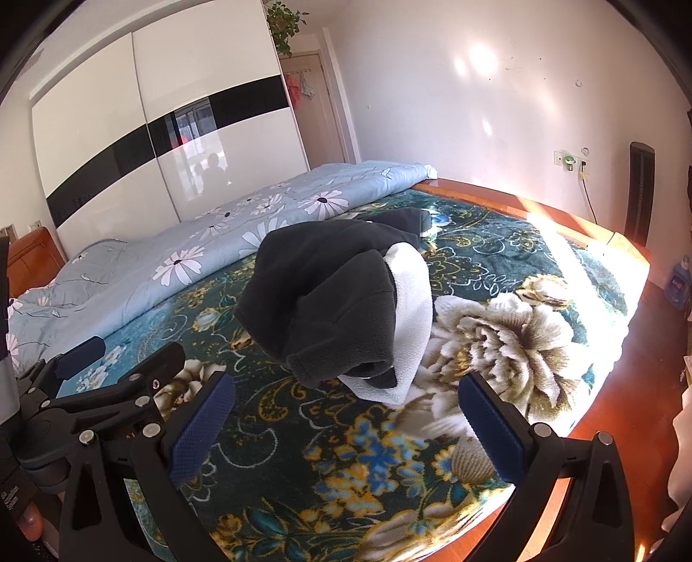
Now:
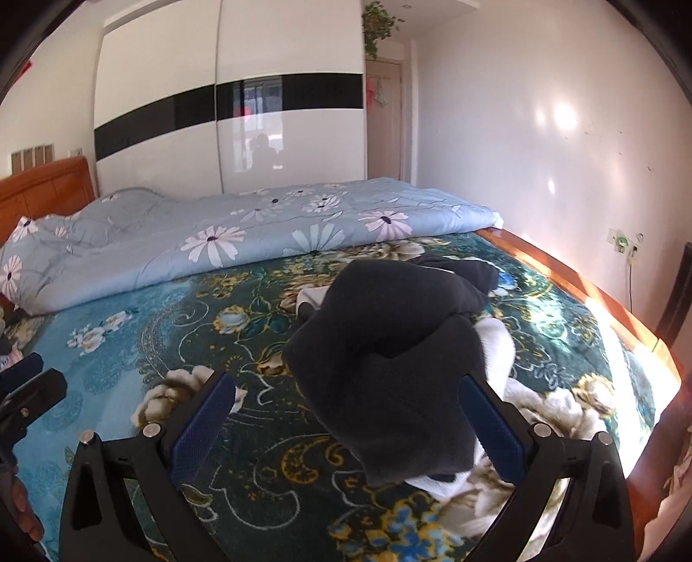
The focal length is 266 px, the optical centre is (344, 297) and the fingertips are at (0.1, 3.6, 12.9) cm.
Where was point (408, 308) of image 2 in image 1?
[321, 253]
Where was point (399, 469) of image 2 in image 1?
[317, 367]
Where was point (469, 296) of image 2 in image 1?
[387, 235]
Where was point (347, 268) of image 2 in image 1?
[266, 240]
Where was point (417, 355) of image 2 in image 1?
[330, 285]
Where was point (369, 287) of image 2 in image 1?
[286, 247]
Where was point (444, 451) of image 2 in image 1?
[352, 345]
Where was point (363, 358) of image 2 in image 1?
[295, 304]
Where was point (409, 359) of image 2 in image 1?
[324, 290]
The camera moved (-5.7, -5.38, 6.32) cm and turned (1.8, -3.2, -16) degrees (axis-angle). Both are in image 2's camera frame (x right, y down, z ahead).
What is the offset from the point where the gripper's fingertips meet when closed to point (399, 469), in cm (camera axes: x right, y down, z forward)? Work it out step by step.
In image 1: (317, 367)
Lens distortion: too large to triangulate
Depth: about 14.0 cm
Right of the camera: about 3.5 cm
Down from the camera: about 10.9 cm
From the fingertips = (right, down, depth) - fingertips = (3.5, 10.9, 14.0) - (0.1, 3.6, 12.9) = (3.4, 7.3, 1.1) cm
Between the fingers? no
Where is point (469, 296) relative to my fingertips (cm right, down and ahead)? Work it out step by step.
In image 1: (387, 235)
Lens distortion: too large to triangulate
Depth: about 30.0 cm
Right of the camera: about 15.3 cm
Down from the camera: about -0.1 cm
From the fingertips = (right, down, depth) - fingertips = (15.3, -0.1, 30.0) - (0.1, 3.6, 12.9) = (15.2, -3.7, 17.1) cm
Between the fingers? no
